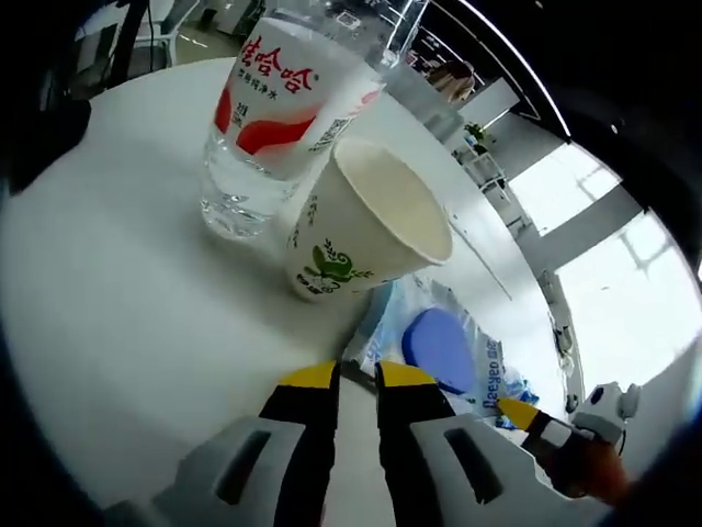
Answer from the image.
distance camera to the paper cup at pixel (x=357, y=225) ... 0.08 meters
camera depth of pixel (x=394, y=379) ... 0.09 meters
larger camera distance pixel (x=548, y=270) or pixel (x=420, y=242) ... pixel (x=548, y=270)
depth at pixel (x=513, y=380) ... 0.24 meters
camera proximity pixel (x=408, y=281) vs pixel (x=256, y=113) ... pixel (x=256, y=113)
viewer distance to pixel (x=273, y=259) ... 0.14 meters
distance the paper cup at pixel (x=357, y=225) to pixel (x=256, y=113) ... 0.05 meters
